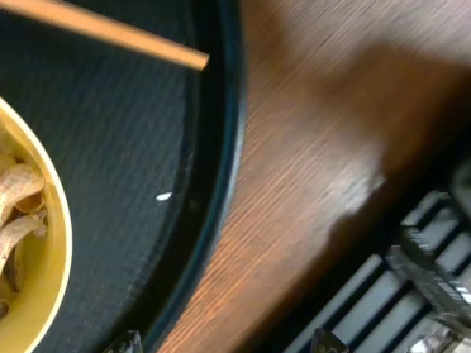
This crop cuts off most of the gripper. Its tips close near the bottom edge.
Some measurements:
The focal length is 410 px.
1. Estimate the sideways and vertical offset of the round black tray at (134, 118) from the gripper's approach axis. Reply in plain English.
The sideways and vertical offset from the gripper's axis to the round black tray at (134, 118) is 4.1 centimeters left and 2.7 centimeters up.
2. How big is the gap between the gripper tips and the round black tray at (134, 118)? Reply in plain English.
Straight-line range from the fingertips to the round black tray at (134, 118): 11.9 centimeters.
